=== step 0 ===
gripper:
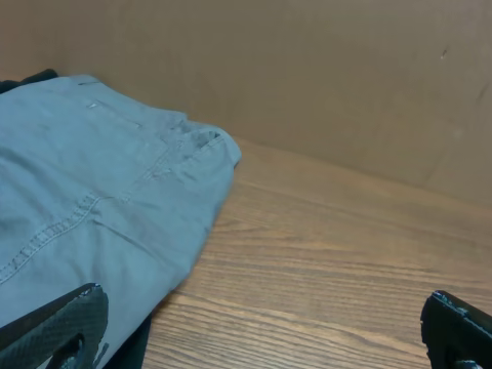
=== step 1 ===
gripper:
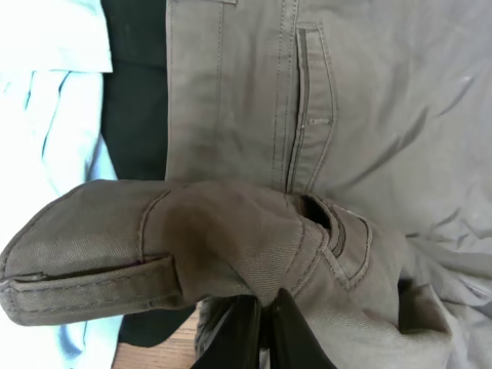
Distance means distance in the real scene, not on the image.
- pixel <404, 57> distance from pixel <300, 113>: 9.6 centimeters
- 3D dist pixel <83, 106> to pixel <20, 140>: 6.2 centimeters
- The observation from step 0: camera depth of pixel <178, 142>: 45.4 centimeters
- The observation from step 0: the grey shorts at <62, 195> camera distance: 27.4 centimeters
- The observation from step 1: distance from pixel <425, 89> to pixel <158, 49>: 21.9 centimeters
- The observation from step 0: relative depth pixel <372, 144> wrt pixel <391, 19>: 11.6 centimeters
